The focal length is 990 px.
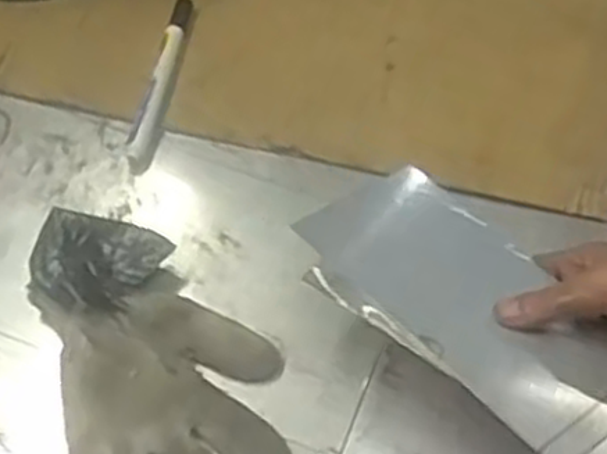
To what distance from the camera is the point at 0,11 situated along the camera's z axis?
0.776 meters

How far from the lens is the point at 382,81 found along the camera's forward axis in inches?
29.71

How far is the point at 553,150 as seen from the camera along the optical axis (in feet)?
2.349

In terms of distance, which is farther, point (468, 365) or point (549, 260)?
point (549, 260)

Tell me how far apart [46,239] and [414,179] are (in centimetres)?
23.8

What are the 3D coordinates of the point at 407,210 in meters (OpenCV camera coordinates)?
(0.065, -0.010, 0.613)

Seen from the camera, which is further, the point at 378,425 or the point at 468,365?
the point at 378,425

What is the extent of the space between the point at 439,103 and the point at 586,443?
1.030 ft

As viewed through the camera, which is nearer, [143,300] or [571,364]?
[571,364]

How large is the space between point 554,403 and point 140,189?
0.337 metres

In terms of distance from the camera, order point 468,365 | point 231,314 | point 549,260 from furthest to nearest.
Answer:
point 231,314 → point 549,260 → point 468,365

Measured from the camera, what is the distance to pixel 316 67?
76.4cm

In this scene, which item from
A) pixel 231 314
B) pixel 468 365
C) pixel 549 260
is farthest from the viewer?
pixel 231 314

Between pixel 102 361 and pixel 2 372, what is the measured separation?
7.5cm

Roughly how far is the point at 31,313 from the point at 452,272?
281 millimetres

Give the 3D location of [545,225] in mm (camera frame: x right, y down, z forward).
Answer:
(169, -1, 688)

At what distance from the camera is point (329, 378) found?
0.642 metres

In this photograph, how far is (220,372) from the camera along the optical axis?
0.644m

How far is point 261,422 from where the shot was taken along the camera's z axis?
62.0 centimetres

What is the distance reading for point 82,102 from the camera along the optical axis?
74.8 cm

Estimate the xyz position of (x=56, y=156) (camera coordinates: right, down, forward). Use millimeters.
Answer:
(-177, -51, 727)

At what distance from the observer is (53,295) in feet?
2.072

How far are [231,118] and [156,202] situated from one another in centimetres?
8.6
